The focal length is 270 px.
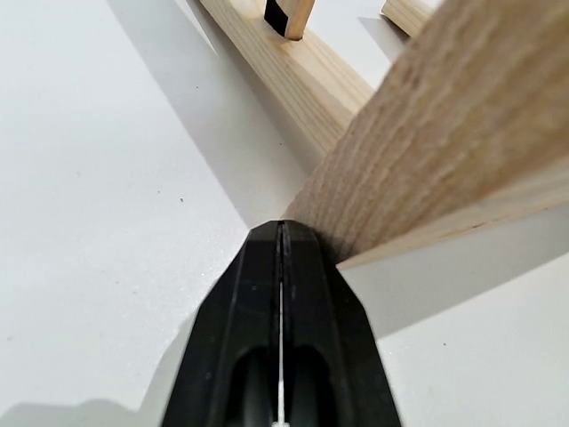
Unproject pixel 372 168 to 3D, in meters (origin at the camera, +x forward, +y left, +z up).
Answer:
(0.062, -0.021, 0.012)

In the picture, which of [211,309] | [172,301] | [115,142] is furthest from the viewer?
[115,142]

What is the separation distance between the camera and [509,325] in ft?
0.41

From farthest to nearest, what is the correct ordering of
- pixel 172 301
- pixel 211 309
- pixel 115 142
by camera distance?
pixel 115 142, pixel 172 301, pixel 211 309

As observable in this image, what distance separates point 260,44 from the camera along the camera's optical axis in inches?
5.31

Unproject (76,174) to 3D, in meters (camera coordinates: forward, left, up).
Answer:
(0.106, 0.081, 0.018)

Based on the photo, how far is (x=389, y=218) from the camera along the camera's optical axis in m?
0.06

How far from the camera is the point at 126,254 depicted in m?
0.10

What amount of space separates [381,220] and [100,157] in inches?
4.48

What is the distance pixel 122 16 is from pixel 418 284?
22.4cm

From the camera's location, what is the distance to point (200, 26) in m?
0.18

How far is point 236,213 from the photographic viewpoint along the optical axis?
0.12 metres

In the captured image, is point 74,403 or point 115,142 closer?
point 74,403

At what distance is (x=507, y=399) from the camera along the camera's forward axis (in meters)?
0.11

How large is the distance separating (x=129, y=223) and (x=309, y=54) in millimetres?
115

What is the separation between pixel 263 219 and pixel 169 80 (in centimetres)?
9.5

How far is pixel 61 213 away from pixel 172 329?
0.06 m

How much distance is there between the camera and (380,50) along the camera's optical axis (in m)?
0.22

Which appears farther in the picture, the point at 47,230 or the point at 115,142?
the point at 115,142

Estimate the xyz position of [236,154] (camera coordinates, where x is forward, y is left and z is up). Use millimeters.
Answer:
(132, 23, 33)

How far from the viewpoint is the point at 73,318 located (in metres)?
0.08

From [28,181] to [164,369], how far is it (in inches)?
3.36

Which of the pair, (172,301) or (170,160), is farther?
(170,160)
